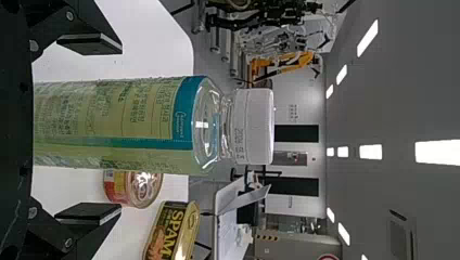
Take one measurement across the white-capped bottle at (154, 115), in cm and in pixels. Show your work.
True size ≈ 4.9 cm
Opposite edges: (154, 79), (154, 172)
Size in the image = 172 - 79 = 93 px
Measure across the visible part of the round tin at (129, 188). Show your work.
True size ≈ 6.8 cm
Opposite edges: (103, 188), (160, 190)
Size in the image = √((160 - 103)² + (190 - 188)²) = 57 px
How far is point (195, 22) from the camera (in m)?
2.448
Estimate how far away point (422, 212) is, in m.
3.030
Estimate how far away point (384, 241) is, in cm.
404.9
